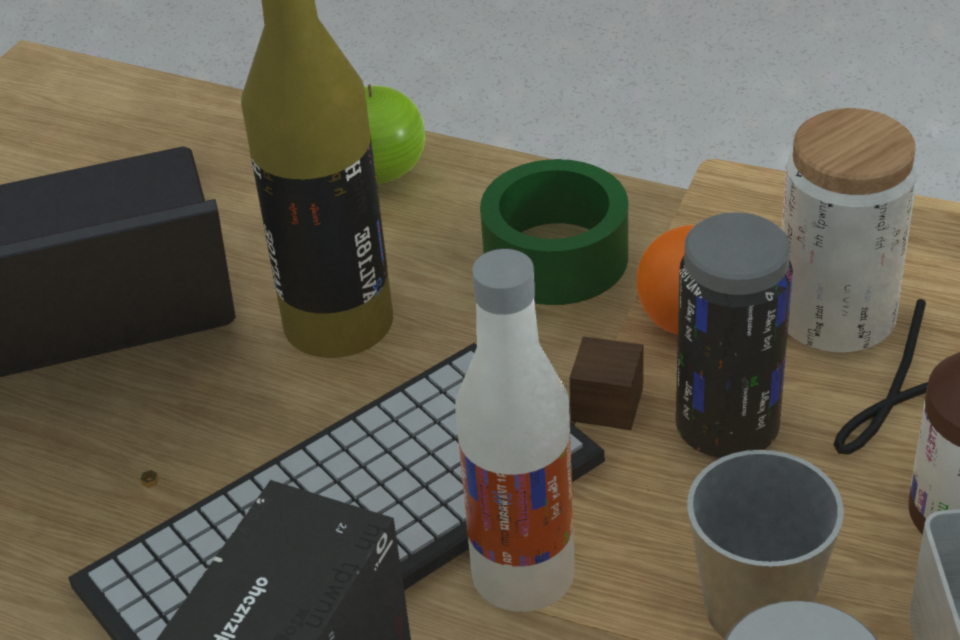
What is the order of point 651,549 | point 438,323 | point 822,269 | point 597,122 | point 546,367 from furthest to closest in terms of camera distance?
point 597,122 → point 438,323 → point 822,269 → point 651,549 → point 546,367

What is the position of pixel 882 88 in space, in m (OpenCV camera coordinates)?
(0.572, -0.329, 2.394)

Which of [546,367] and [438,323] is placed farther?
[438,323]

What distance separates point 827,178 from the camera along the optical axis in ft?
3.311

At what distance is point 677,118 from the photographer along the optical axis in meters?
2.370

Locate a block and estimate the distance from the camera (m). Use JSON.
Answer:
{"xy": [606, 383], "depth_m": 1.037}

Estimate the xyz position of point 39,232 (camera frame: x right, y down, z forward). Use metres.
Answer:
(-0.321, -0.064, 1.228)

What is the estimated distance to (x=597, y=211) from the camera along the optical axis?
1.192 m

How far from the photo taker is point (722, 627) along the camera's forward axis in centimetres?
92.9

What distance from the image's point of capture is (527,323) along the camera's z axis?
2.747ft

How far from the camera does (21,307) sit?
3.386 feet

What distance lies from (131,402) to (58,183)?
244 mm

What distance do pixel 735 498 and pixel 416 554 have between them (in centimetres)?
18.7

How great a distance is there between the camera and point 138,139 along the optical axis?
1.328m

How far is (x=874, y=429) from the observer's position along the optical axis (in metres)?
1.040

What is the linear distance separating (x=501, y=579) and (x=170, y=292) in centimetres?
29.6

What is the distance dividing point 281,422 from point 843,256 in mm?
370

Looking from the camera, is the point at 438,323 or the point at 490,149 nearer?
the point at 438,323
